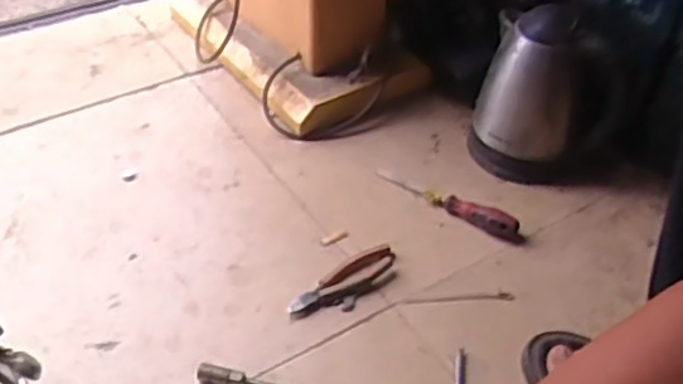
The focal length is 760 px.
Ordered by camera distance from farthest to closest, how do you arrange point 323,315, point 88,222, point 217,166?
point 217,166, point 88,222, point 323,315

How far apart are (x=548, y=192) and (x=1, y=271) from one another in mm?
758

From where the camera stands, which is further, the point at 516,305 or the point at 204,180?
the point at 204,180

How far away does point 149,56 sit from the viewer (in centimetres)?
135.3

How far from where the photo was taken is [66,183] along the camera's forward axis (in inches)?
42.52

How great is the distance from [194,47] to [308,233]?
1.669 feet

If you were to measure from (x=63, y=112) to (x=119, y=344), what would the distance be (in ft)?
1.598

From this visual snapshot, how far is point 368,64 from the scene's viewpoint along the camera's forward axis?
4.083ft

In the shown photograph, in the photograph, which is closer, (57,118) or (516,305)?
(516,305)

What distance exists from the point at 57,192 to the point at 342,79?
1.524ft

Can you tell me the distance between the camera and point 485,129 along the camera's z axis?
1137mm

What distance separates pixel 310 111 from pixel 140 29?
1.443 feet

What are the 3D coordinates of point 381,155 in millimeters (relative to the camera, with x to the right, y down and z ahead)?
(61, -56, 1169)

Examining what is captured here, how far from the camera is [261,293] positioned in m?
0.945

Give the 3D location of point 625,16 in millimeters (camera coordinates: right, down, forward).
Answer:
(408, -252, 1090)

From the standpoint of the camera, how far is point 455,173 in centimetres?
115.1

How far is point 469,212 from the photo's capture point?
1.057 meters

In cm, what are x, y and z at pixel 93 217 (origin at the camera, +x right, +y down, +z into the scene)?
(-33.5, 3.4, 103.1)

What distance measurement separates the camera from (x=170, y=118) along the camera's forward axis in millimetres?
1213

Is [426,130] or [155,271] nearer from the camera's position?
[155,271]

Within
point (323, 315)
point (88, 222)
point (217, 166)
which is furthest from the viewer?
point (217, 166)

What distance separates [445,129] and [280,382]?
544 mm

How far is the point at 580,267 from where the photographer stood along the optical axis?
100.2 cm
